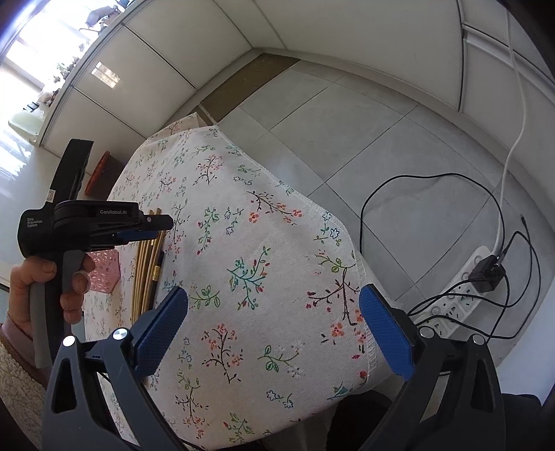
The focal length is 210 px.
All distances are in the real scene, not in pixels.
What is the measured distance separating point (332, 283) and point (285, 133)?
21.98 inches

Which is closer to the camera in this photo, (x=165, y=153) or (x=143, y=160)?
(x=165, y=153)

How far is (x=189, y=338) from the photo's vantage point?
0.611ft

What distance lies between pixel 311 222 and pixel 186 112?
3.929 ft

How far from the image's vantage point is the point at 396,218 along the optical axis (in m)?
0.369

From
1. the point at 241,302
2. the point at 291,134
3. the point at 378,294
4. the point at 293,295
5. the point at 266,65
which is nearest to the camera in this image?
the point at 378,294

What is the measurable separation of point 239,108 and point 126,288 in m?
0.795

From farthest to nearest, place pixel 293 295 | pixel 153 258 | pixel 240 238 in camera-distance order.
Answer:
pixel 153 258
pixel 240 238
pixel 293 295

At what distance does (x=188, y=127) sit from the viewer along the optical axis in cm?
49.6

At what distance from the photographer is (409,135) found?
0.402 m

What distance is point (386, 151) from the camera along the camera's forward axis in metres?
0.423

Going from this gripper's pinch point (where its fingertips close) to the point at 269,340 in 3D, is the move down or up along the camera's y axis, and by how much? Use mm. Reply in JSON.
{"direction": "down", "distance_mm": 49}

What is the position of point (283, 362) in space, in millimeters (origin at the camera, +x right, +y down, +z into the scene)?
(7, 99, 137)

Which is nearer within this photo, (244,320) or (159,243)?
(244,320)

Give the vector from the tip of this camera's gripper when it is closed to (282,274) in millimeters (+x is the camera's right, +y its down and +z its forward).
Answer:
(5, -1, 33)

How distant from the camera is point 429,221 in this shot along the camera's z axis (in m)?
0.332

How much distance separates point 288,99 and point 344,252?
2.247 feet

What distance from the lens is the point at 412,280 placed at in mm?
319

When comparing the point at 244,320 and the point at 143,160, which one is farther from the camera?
the point at 143,160

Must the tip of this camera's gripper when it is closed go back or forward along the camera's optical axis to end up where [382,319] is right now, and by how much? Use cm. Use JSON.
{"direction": "back", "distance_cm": 4.7}

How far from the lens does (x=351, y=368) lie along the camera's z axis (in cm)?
11.4

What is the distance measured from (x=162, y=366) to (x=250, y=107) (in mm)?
855

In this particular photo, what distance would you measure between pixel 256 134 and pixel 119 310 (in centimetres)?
63.0

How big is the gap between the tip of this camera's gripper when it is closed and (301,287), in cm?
2.9

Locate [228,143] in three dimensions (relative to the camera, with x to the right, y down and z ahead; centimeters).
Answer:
(-7.4, -13.8, 32.2)

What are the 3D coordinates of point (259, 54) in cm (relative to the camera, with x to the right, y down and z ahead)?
(-8.7, -102.1, 93.7)

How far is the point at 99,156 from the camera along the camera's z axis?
87.8 cm
